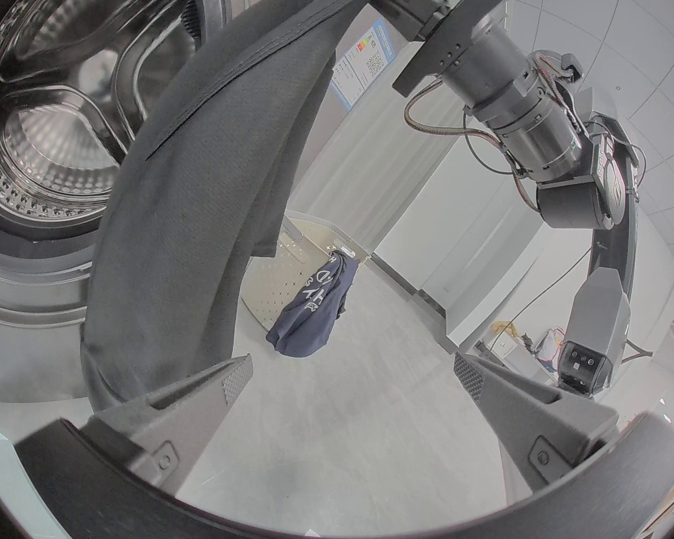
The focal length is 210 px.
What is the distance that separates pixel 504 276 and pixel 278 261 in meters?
1.527

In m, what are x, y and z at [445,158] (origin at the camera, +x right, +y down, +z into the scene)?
(1.195, -1.213, 1.973)

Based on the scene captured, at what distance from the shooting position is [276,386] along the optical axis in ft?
1.771

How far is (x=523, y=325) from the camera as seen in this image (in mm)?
1759

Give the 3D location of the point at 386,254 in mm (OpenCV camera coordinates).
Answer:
(564, -164, 2385)

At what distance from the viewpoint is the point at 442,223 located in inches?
82.09

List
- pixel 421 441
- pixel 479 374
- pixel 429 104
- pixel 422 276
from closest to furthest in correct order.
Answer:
pixel 479 374
pixel 421 441
pixel 429 104
pixel 422 276

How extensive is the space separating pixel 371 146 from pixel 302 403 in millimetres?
1289

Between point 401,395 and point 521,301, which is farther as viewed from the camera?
point 521,301

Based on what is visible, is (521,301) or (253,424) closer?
(253,424)

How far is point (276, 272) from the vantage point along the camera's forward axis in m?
0.621

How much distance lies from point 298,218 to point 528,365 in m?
2.673

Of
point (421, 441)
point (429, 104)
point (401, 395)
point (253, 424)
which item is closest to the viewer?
point (253, 424)

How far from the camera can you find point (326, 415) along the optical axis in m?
0.549

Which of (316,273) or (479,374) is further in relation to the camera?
(316,273)

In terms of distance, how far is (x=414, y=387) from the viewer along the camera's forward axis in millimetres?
906

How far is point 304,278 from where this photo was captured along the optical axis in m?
0.581

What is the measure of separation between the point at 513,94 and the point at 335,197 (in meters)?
1.281

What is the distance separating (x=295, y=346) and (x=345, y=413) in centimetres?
26.4

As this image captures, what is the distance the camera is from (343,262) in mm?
557

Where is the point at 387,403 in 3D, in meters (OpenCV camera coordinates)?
(0.183, 0.509, 0.723)

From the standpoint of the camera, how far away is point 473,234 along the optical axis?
1989mm

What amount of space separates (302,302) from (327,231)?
1.437 feet
